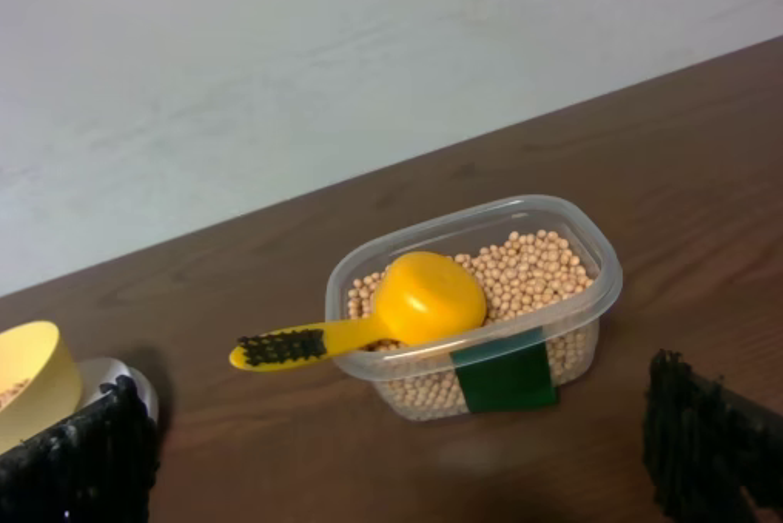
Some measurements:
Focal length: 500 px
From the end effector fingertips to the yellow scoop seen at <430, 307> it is 17 centimetres.
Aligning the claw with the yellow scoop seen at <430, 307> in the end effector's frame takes 2 centimetres to the right and 7 centimetres down.
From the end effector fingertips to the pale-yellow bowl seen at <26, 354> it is 39 centimetres.
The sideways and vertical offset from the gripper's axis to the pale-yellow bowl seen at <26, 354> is 27 centimetres to the left and 16 centimetres down.
